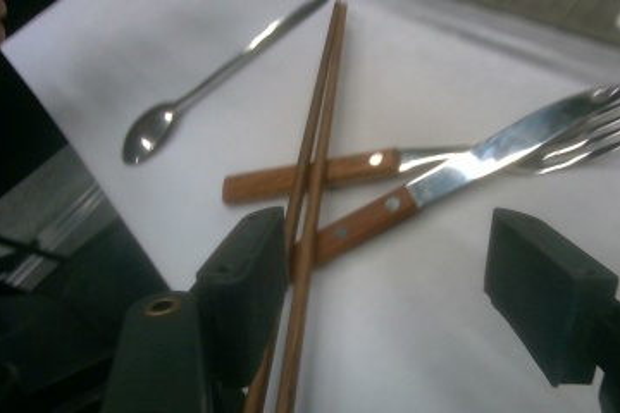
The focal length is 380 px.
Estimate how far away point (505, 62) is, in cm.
20.0
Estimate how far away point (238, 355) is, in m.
0.070
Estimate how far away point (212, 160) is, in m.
0.230
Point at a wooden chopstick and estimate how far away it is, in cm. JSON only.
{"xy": [303, 262], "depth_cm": 17.0}
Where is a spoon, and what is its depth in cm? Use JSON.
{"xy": [148, 133], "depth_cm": 25.6}
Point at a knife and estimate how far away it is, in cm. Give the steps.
Position in the image: (539, 128)
Endpoints: (315, 251), (616, 86)
Size in the image = sqrt((616 - 315)^2 + (251 - 86)^2) = 343 px
Real size ≈ 15.6 cm
Depth = focal length * real size / size in the image = 380 * 15.6 / 343 = 17.3 cm
